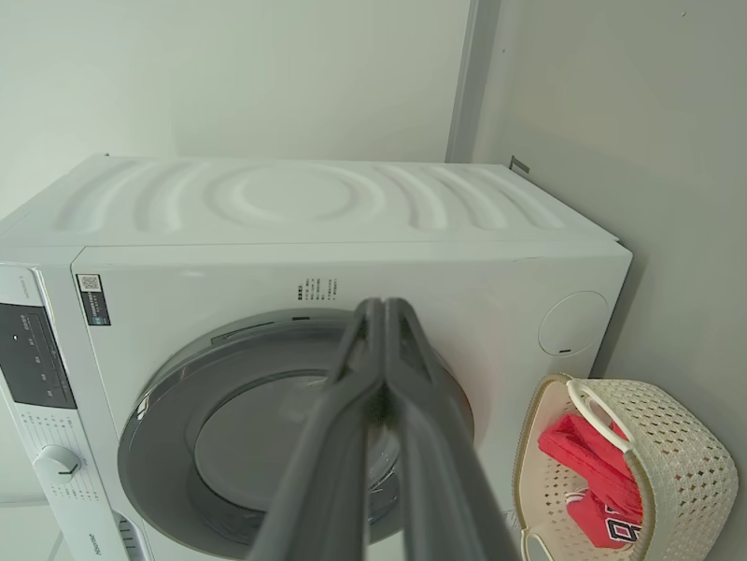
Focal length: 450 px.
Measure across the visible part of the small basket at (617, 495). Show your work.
Real size ≈ 26.5 cm
Edges: (514, 486), (731, 505)
Size in pixels = √((731 − 514)² + (505 − 486)²) = 218 px
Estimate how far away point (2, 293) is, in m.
0.514
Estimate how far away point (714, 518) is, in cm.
43.7
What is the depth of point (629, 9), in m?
0.606
